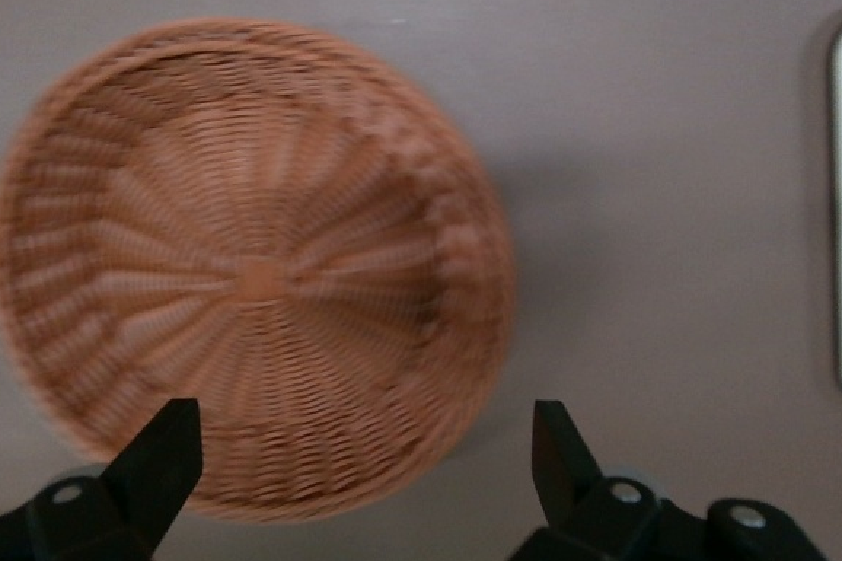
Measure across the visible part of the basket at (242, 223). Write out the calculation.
Actual span ≈ 28.8 cm
Edge pixels: (13, 141), (490, 390)
Span in the image = sqrt((490 - 13)^2 + (390 - 141)^2) = 538 px
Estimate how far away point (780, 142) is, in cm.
34.3
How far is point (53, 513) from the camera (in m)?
0.099
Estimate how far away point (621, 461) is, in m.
0.394
